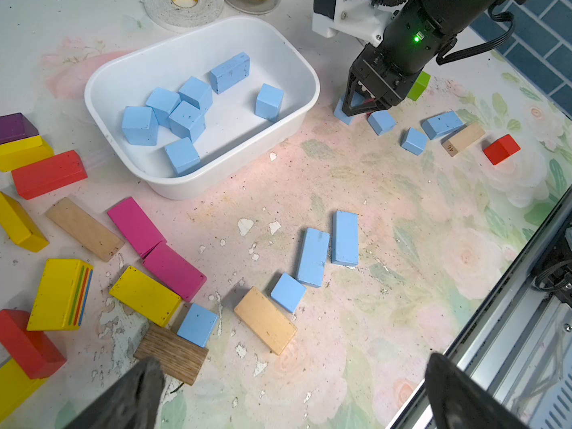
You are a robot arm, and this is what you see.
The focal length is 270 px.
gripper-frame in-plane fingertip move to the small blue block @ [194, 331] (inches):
left by 3.6, down by 5.0
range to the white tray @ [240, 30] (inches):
13.9
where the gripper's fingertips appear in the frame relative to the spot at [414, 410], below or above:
above
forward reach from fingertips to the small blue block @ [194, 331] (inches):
4.6
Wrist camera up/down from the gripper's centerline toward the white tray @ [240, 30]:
up
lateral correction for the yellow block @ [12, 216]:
left
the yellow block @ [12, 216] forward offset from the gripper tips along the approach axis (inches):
6.4
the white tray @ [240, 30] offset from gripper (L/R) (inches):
left by 2.6
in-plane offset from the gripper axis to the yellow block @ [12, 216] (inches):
left by 10.5, down by 1.4
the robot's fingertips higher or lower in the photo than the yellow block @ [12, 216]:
lower
